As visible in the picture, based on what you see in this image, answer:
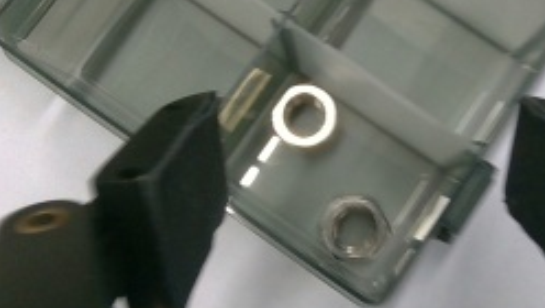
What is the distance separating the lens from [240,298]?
0.541 ft

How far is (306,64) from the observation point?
157 mm

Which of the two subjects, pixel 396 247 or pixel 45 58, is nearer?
pixel 396 247

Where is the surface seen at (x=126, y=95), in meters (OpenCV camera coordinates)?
(-0.051, -0.021, 0.181)

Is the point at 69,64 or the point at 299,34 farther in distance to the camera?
the point at 69,64

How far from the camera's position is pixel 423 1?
0.17 m

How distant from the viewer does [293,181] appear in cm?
16.8

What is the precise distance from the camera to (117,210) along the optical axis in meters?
0.08

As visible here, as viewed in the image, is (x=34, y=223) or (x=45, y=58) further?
(x=45, y=58)

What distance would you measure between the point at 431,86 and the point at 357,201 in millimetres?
51

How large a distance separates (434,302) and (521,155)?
0.245 ft

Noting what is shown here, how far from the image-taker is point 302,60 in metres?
0.16

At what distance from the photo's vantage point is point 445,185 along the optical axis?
0.16 meters

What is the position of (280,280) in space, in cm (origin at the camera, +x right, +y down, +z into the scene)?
(0.3, 4.4, 16.4)

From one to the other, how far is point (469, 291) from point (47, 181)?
15.3 centimetres

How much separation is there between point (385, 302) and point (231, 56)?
10.3 cm

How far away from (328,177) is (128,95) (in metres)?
0.08

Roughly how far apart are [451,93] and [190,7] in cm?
10.1

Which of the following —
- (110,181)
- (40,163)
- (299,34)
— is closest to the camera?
(110,181)

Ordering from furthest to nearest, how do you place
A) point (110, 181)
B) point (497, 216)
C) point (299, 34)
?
point (497, 216) > point (299, 34) > point (110, 181)

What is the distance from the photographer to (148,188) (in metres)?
0.08

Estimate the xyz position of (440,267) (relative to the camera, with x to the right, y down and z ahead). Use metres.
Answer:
(0.058, 0.039, 0.156)

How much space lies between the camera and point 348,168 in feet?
0.54
